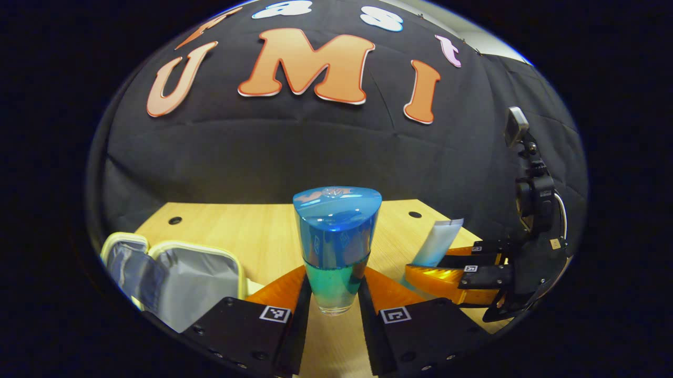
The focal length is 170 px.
For my depth test, please say which of the surface at (442,209) and the surface at (353,69) is the farther object. Comparing the surface at (442,209) with the surface at (353,69), the object at greater depth is the surface at (442,209).
Which is the far one, the surface at (439,202) or the surface at (301,304)? Of the surface at (439,202) and the surface at (301,304), the camera is farther from the surface at (439,202).
Now find how far the surface at (442,209) is from the surface at (416,139). Measure in millimetres. The segment joining the surface at (416,139) and the surface at (442,209) has a length of 502 mm.
How far off is the surface at (398,194) from whoever took this picture, in millimetres? The range from the camera to the surface at (398,194) is 656 mm.
How much is the distance from the surface at (273,295) to the surface at (398,194), in millimetres? The 3D distance between the surface at (273,295) and the surface at (398,194) comes to 646 mm.
Could you estimate how far the surface at (416,139) is from the camera, in millimetres? The distance between the lens and the surface at (416,139) is 555 mm.
Looking at this photo, what's the depth of the surface at (273,295), in millimetres? The z-distance from the camera to the surface at (273,295) is 85 mm.
